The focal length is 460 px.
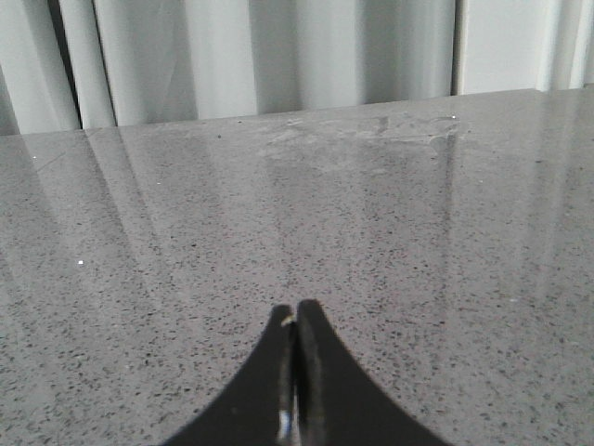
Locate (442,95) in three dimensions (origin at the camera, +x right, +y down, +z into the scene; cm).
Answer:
(22.8, -18.0, 70.6)

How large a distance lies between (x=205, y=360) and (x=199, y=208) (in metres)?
0.20

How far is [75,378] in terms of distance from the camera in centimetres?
23.2

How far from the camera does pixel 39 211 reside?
438mm

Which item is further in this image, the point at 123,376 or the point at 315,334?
the point at 123,376

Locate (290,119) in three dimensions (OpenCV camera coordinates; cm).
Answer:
(-0.4, -13.7, 67.3)

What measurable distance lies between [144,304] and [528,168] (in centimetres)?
35.1

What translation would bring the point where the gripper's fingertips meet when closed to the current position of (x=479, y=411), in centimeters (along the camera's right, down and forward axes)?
(7.4, 5.1, 7.6)

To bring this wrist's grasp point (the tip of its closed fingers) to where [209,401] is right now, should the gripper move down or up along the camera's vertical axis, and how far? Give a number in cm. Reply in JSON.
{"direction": "down", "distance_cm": 5.4}

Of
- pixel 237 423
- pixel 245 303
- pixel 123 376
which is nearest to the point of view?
pixel 237 423

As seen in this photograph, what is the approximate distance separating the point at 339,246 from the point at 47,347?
19.0 cm

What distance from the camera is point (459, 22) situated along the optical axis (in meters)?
0.66

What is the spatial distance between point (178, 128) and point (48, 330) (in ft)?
1.49

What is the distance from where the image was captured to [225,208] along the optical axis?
0.41 m

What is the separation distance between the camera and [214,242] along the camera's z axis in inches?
13.75

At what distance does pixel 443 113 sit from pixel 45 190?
495 millimetres

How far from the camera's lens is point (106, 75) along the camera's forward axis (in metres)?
0.70

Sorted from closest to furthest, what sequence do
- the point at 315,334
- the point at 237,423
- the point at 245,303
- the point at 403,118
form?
the point at 237,423 < the point at 315,334 < the point at 245,303 < the point at 403,118

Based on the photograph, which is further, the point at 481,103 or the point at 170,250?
the point at 481,103

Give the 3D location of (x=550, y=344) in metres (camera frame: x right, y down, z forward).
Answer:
(0.124, 0.064, 0.223)

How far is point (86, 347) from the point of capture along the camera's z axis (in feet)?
0.83

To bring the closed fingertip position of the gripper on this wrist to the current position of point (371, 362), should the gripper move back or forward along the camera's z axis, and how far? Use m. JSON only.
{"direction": "forward", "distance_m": 0.106}

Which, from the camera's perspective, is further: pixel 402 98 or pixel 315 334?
pixel 402 98

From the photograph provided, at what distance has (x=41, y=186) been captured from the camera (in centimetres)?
50.5

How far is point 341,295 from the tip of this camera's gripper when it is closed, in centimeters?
16.1

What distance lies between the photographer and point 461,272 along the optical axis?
0.28 metres

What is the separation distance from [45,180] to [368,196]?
36.6 centimetres
